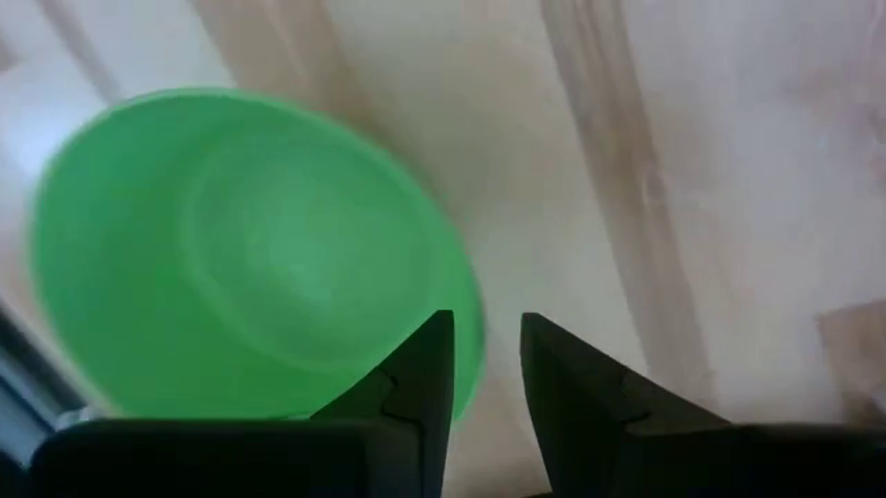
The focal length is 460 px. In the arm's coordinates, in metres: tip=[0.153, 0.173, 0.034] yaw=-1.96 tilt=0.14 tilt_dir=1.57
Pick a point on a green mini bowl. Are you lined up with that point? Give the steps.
Green mini bowl: at (255, 256)
Going straight down, the gripper lands at: (492, 261)
Gap right in the image ≈ -0.081 m
Gap up in the image ≈ -0.002 m
Image right, in the arm's axes = (cos(yaw), sin(yaw)) = (cos(-1.96), sin(-1.96)) = (-0.379, -0.925)
Image up, in the arm's axes = (-sin(yaw), cos(yaw)) = (0.925, -0.379)
Move = gap right × image right + gap up × image up = -0.081 × (-0.379, -0.925) + (-0.002) × (0.925, -0.379) = (0.029, 0.076) m
Target = tip + move = (0.153, 0.173) + (0.029, 0.076) = (0.182, 0.249) m
Length of the move = √(0.029² + 0.076²) = 0.081 m
Lined up (within 0.02 m)? 0.081 ≥ 0.02, so no
